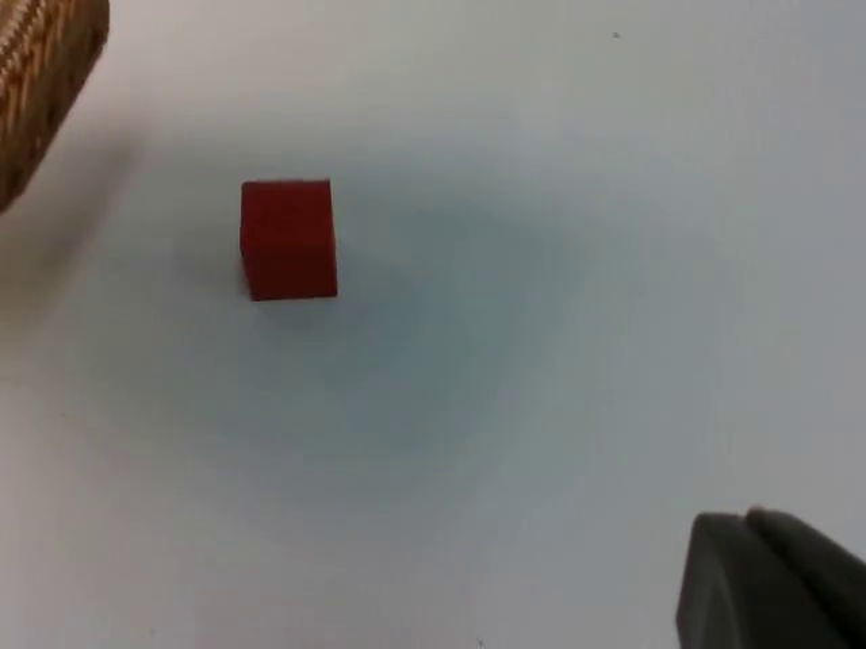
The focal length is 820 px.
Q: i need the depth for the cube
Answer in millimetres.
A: around 436 mm
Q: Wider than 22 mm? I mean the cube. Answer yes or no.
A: yes
